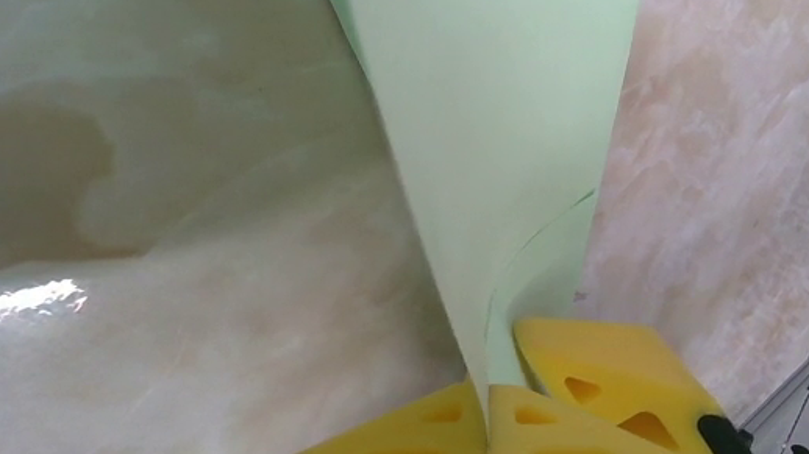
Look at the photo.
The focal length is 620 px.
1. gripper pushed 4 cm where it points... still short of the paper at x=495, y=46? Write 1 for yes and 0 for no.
1
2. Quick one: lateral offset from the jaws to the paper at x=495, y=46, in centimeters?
right by 0.1 cm
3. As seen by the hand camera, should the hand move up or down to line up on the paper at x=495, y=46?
up
